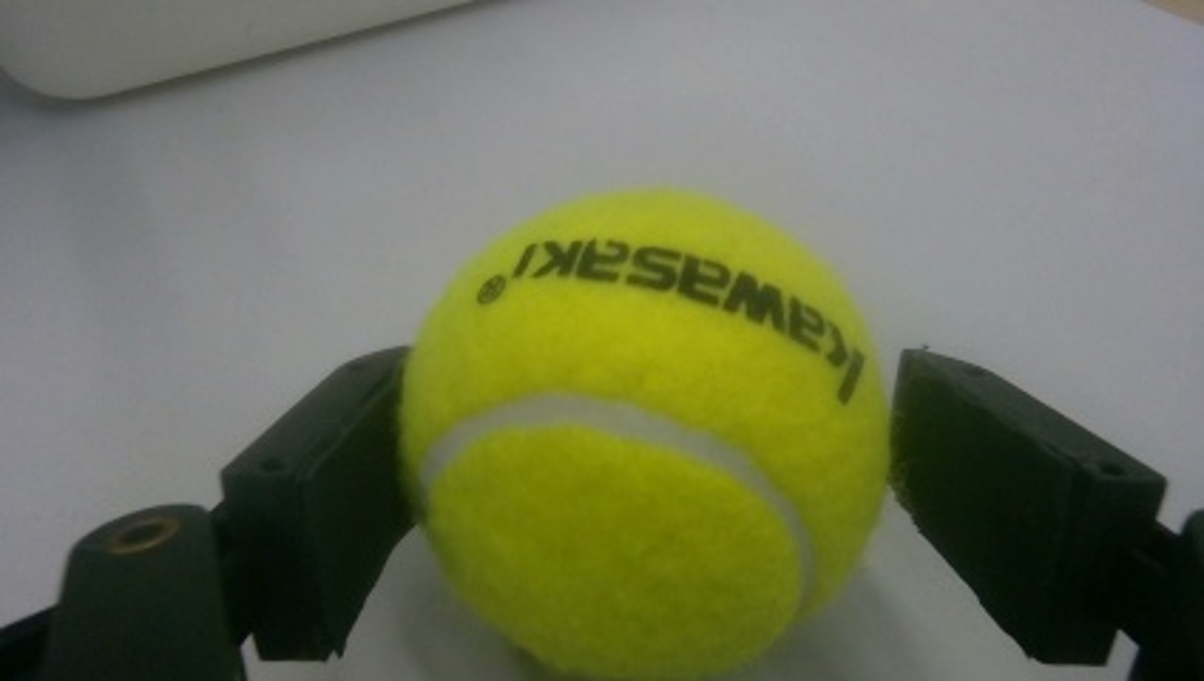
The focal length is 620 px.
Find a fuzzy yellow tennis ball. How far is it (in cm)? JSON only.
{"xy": [646, 404], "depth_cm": 6.0}
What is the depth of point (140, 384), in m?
0.133
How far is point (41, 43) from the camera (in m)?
0.169
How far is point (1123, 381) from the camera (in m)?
0.143
